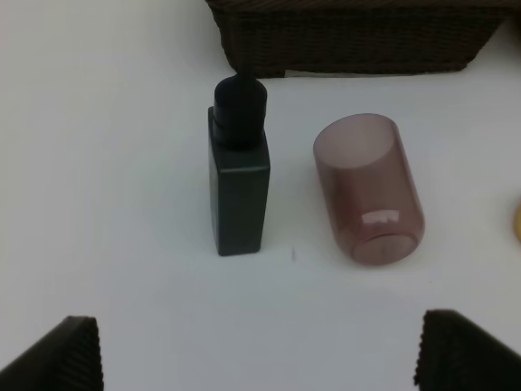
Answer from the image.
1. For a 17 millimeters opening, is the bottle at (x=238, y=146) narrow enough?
no
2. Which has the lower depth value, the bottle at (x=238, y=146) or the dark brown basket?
the bottle
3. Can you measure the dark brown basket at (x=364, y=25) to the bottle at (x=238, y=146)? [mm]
~220 millimeters
